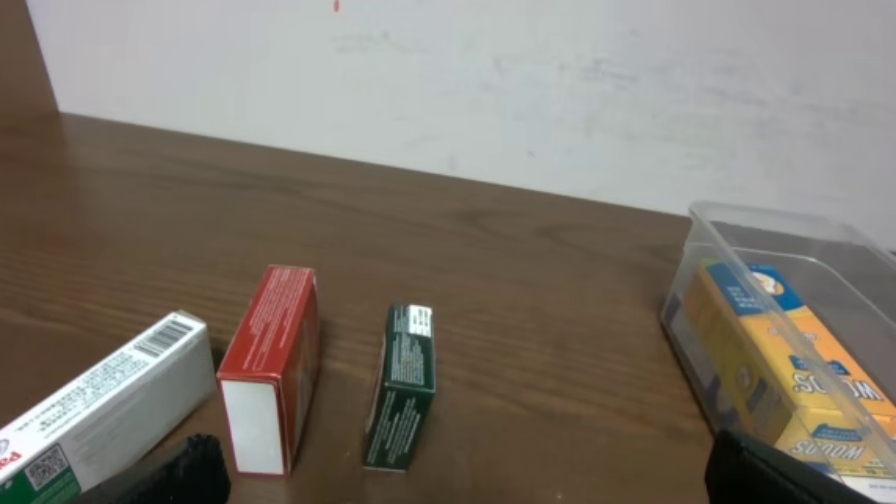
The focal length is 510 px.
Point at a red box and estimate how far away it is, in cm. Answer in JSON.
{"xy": [268, 371], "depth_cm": 22.3}
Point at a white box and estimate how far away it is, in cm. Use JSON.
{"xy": [86, 432], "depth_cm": 21.9}
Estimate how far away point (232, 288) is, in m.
0.382
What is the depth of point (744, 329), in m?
0.303
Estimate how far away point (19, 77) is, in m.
0.573
